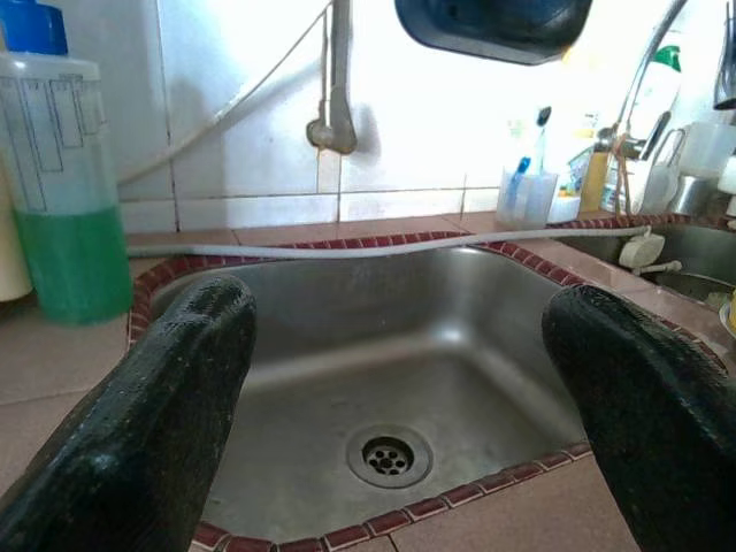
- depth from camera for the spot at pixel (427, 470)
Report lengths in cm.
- 45 cm
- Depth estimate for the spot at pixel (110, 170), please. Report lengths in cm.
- 32 cm
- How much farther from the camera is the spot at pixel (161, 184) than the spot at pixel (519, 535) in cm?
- 29 cm
